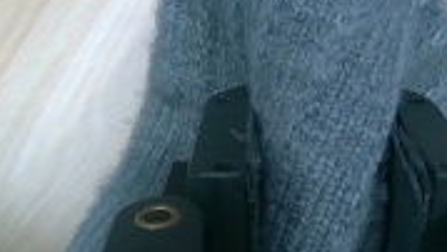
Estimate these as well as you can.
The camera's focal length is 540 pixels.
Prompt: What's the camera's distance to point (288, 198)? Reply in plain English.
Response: Maybe 9.0 centimeters.

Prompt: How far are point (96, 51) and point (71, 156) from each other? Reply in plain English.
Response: They're about 4.9 centimeters apart.

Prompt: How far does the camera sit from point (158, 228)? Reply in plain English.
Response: Roughly 7.3 centimeters from the viewpoint.

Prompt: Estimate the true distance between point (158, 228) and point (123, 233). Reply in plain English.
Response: Approximately 0.4 centimeters.

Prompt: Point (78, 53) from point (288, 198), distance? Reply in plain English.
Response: It's about 18.8 centimeters.

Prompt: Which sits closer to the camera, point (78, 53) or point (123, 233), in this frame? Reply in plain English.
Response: Looks like point (123, 233).

